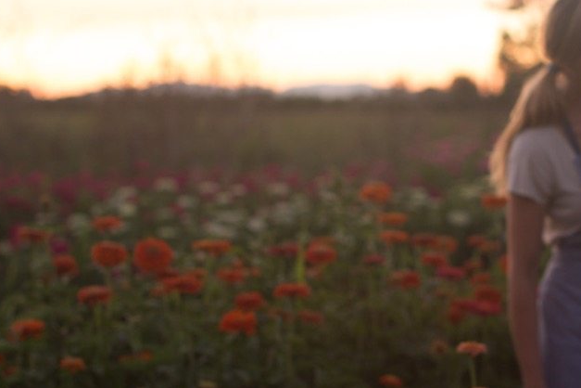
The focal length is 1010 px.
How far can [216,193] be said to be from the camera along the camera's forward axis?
6.88 metres

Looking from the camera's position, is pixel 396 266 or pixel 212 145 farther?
pixel 212 145

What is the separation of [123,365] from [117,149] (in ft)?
22.2

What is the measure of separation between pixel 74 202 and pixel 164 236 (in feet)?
6.20

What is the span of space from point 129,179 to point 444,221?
318 centimetres

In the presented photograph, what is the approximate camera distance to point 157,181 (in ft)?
23.9

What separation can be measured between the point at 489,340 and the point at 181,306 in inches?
42.6

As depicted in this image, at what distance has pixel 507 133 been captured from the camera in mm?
2895

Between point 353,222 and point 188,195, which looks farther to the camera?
point 188,195

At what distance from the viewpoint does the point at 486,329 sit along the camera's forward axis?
3.44 meters

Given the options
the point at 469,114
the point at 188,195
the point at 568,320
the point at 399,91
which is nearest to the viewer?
the point at 568,320

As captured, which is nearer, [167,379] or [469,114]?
[167,379]

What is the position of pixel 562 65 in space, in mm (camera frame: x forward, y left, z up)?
(2737, -752, 356)

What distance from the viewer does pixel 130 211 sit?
4852 millimetres

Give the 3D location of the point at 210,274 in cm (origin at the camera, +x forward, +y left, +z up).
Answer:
(368, 28, -29)

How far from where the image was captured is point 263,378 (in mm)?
2996

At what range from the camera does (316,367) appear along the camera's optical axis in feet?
10.0

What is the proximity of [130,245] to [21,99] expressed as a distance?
4205mm

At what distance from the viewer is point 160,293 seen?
3.28 metres

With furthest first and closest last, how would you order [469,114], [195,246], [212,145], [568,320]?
[469,114], [212,145], [195,246], [568,320]

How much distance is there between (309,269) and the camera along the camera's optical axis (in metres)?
3.75

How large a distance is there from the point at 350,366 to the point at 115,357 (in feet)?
2.32

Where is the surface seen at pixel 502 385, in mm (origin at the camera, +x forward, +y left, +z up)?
(3350, -715, -646)
